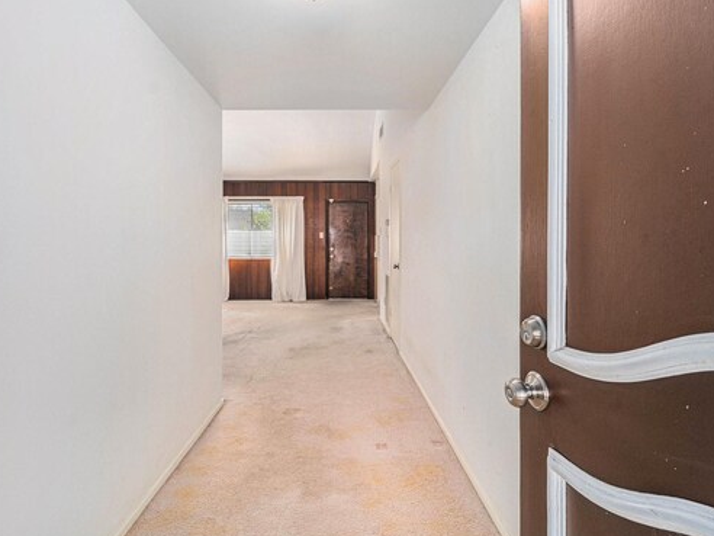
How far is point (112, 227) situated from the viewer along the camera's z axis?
4.63ft

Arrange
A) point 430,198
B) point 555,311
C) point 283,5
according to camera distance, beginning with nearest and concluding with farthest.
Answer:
point 555,311 < point 283,5 < point 430,198

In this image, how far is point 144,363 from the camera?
1.65 metres

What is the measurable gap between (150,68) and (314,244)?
5.93m

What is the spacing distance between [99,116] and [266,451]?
1.69 m

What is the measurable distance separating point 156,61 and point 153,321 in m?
1.12

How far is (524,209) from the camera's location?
0.78 metres

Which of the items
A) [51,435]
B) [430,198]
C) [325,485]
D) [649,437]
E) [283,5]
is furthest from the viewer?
[430,198]

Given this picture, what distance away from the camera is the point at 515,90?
55.0 inches

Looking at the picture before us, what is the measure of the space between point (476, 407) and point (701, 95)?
157cm

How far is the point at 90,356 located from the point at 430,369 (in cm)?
195

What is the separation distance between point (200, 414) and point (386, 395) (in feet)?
4.06

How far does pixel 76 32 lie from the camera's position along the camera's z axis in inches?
47.8

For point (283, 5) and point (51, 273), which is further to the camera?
point (283, 5)

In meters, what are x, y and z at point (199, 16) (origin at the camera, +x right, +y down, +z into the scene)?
(-0.62, -0.99, 1.57)

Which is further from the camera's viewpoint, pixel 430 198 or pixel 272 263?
pixel 272 263

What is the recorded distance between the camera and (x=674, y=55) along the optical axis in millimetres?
475

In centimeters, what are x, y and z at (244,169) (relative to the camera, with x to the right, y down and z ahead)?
(-197, -173, 702)

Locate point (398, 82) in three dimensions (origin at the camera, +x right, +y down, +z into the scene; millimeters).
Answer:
(231, -1046, 2264)

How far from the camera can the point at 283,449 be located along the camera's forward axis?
2124 millimetres

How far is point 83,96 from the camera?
1.25m

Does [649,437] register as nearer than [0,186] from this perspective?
Yes

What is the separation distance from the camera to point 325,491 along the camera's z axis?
5.79ft
